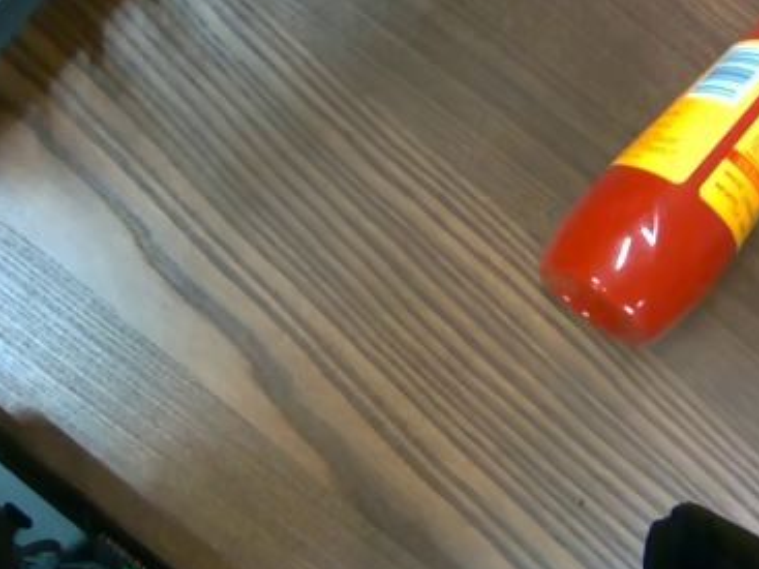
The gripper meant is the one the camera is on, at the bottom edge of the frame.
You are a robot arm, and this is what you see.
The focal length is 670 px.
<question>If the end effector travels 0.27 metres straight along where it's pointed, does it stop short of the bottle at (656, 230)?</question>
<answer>No</answer>
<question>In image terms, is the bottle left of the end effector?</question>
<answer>No</answer>
